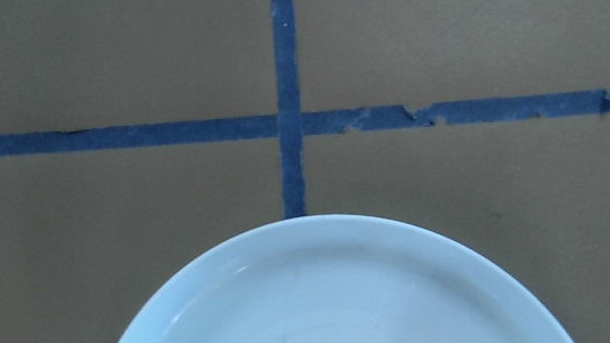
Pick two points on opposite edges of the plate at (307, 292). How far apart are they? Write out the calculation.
Real size ≈ 15.8 cm
Opposite edges: (124, 334), (566, 334)
Size in pixels = 566 − 124 = 442 px
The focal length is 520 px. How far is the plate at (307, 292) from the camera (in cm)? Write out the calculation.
Depth = focal length × real size / size in pixels = 520 × 15.8 / 442 = 18.6 cm
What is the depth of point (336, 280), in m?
0.200
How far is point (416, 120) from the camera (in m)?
0.213
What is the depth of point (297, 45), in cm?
22.1
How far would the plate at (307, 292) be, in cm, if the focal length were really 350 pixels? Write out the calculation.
Depth = focal length × real size / size in pixels = 350 × 15.8 / 442 = 12.5 cm
